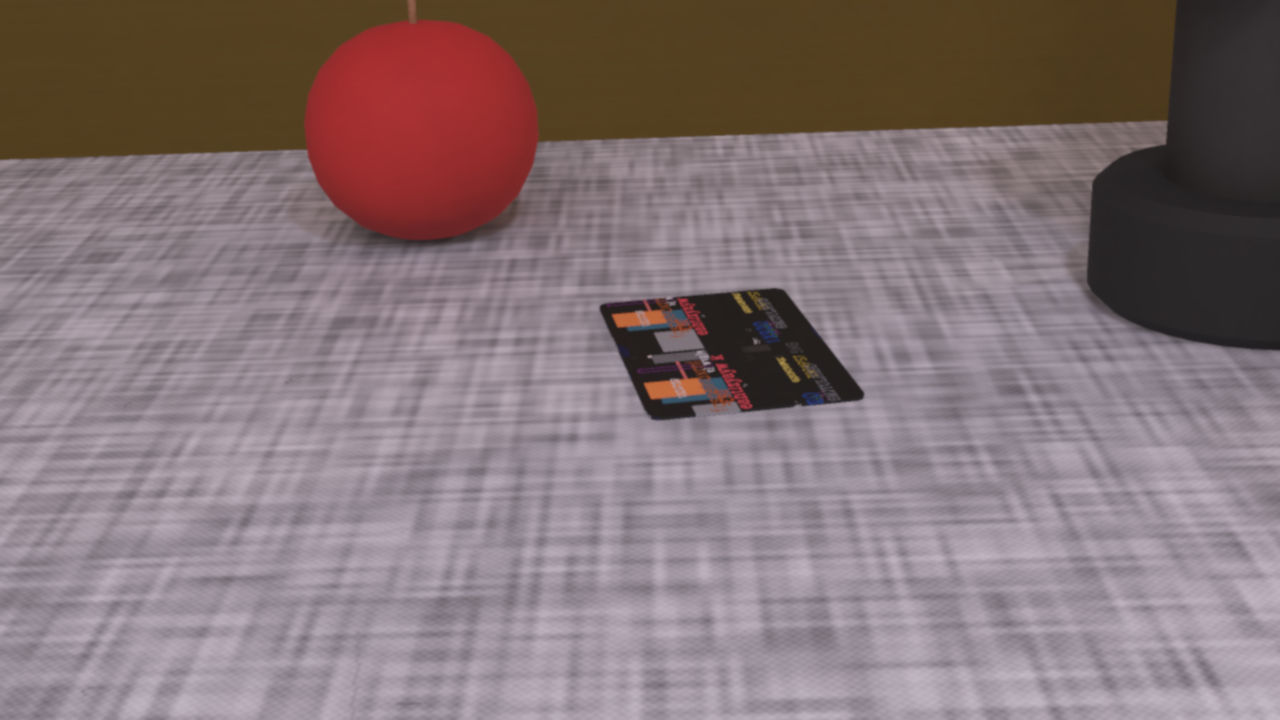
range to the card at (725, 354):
45.1 cm.
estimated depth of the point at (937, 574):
33.8 cm.
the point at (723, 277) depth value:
51.3 cm.
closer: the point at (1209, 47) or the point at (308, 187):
The point at (1209, 47).
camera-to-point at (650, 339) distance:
46.4 cm.
